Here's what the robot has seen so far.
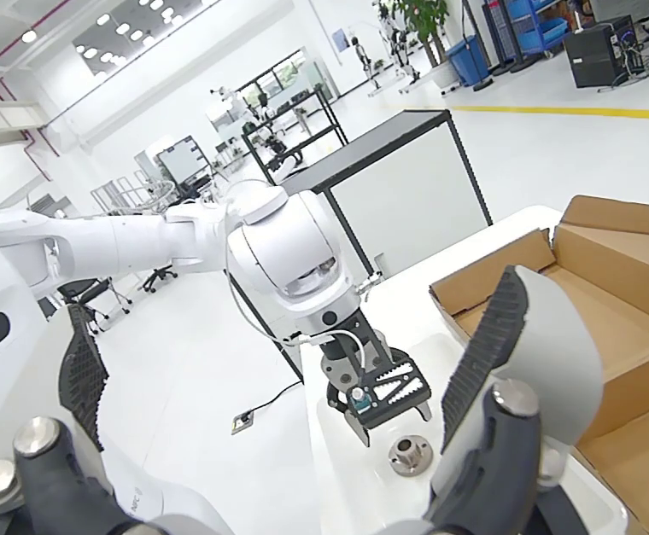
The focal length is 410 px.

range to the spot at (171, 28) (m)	5.9
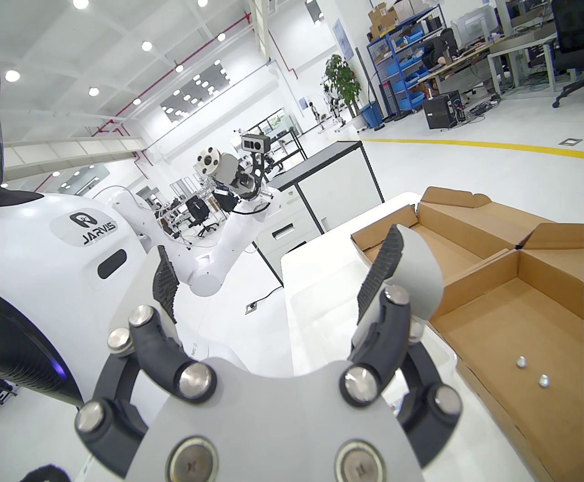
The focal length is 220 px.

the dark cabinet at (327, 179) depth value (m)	1.1
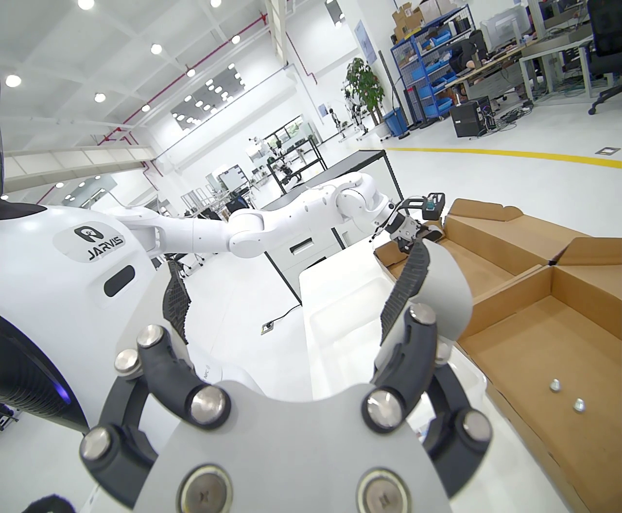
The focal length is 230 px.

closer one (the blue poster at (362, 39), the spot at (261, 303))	spot at (261, 303)
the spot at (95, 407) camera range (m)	0.3
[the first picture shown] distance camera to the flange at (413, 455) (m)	0.5
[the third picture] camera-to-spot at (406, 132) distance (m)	4.5
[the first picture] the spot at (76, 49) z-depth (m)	5.8
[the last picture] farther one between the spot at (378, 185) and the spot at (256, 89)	spot at (256, 89)
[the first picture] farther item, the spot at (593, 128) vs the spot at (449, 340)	spot at (593, 128)
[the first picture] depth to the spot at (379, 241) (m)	1.2
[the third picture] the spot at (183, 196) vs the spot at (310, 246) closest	spot at (310, 246)
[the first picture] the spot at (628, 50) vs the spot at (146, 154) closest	spot at (628, 50)
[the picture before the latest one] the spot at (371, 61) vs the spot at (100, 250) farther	spot at (371, 61)
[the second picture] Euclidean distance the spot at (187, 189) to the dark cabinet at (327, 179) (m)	5.6
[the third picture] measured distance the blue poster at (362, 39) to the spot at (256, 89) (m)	2.9
